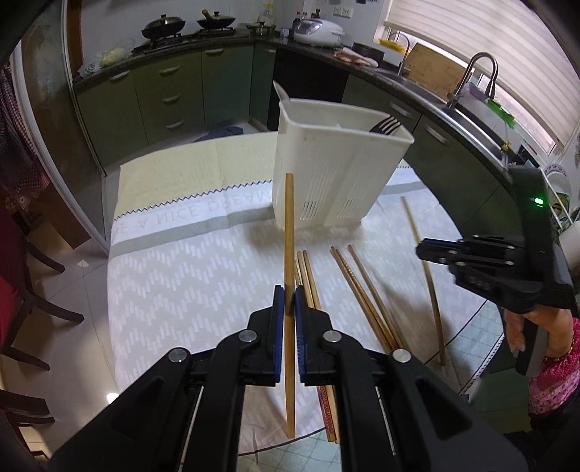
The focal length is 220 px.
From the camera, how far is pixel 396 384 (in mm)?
55

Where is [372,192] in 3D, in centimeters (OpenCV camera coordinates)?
(10.7, -5.8, 26.7)

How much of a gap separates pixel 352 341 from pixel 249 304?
183 millimetres

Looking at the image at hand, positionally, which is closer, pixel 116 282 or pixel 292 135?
pixel 292 135

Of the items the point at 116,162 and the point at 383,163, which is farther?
the point at 116,162

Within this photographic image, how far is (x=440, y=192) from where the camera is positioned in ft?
2.488

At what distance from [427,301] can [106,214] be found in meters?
1.584

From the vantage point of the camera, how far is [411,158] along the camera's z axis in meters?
0.810

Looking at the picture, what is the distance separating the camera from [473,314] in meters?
0.267

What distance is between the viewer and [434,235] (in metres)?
0.347

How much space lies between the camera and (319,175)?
22.8cm

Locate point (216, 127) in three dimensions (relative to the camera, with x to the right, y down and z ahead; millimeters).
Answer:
(-598, -930, 1645)

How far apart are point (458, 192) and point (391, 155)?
0.741 metres

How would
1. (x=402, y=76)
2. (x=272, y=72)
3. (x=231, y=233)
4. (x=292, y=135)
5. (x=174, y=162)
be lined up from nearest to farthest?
(x=292, y=135) → (x=231, y=233) → (x=174, y=162) → (x=402, y=76) → (x=272, y=72)

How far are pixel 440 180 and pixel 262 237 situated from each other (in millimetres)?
824

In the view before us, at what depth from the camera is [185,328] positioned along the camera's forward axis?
0.706ft

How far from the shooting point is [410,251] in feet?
1.042
